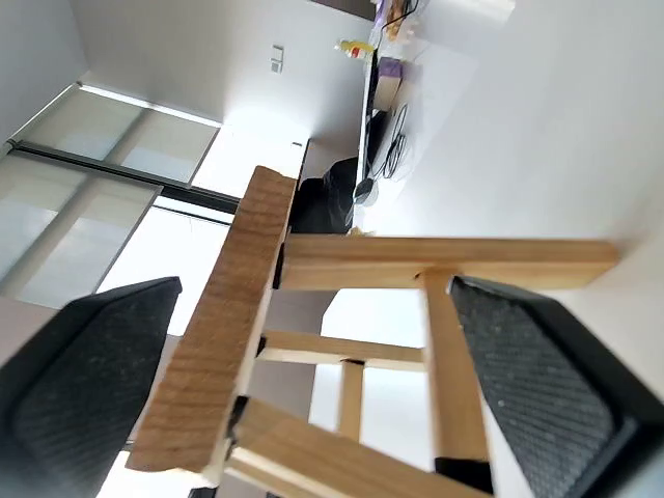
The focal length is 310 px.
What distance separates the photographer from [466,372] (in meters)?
0.13

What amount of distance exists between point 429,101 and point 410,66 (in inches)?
10.72

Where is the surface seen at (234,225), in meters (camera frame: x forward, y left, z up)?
(0.133, 0.037, 0.018)

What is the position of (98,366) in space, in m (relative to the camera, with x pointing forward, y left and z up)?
(0.063, 0.045, -0.020)

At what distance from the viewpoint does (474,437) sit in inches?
4.70

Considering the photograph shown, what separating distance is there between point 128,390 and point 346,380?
0.574 ft

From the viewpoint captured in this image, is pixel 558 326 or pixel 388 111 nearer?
pixel 558 326

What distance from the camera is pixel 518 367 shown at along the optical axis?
0.07m

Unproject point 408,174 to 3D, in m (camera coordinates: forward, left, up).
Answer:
(0.627, -0.172, 0.184)

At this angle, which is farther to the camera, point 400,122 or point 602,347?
point 400,122

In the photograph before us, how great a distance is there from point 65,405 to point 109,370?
1.2 cm

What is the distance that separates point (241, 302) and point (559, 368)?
0.300ft

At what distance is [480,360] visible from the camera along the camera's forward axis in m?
0.08

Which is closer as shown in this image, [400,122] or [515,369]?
[515,369]

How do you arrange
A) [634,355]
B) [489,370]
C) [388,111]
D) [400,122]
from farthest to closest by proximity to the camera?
[388,111], [400,122], [634,355], [489,370]

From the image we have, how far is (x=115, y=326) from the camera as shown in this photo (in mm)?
69

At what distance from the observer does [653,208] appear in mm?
187

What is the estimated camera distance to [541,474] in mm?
62

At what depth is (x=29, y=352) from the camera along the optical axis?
0.179 ft

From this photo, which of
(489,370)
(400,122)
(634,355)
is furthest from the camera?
(400,122)

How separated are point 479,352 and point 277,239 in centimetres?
8.4

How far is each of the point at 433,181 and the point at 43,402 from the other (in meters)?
0.53

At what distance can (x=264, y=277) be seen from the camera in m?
0.12
